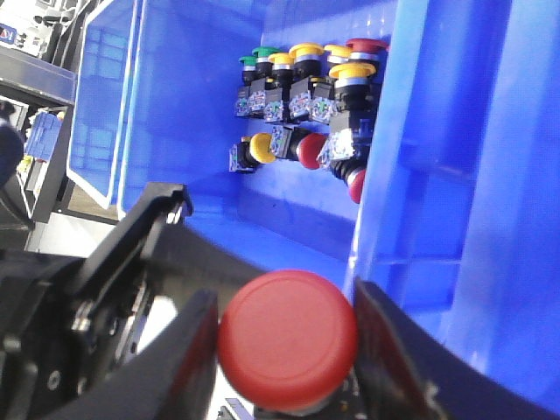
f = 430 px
[request] At what distance from the camera does the spot at pixel (x=150, y=234) appear? (in centimetres) Roughly is fine.
[reply] 18 centimetres
[request] How far does the spot at pixel (x=283, y=39) lie from the point of view of this shot? (in centimetres) Roughly is fine.
[reply] 51 centimetres
[request] The spot at pixel (x=275, y=277) vs the spot at pixel (x=490, y=167): is the first one farther from the camera? Reply YES or NO.
[reply] NO
[request] What distance separates the spot at pixel (x=283, y=39) from the spot at pixel (x=150, y=234)? (in centimetres) Roughly is fine.
[reply] 39 centimetres
[request] Depth estimate for the spot at pixel (x=334, y=178), please. (in centimetres) Roughly is fine.
[reply] 42 centimetres
[request] Could you estimate how far the spot at pixel (x=89, y=280) is from the camera? (in centimetres) Roughly is fine.
[reply] 15 centimetres
